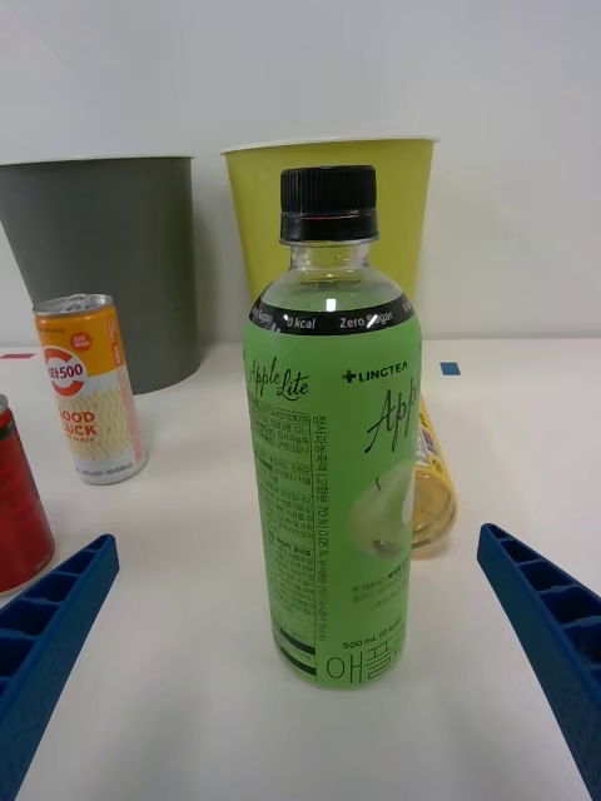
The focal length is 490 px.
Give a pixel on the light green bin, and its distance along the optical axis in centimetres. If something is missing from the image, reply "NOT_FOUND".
(x=252, y=232), 45.1cm

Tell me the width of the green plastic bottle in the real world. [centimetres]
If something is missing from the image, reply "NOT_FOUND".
5.9cm.

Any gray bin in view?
Yes.

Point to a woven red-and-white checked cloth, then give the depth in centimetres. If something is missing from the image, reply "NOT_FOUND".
NOT_FOUND

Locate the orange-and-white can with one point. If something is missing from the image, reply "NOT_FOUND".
(x=88, y=389)

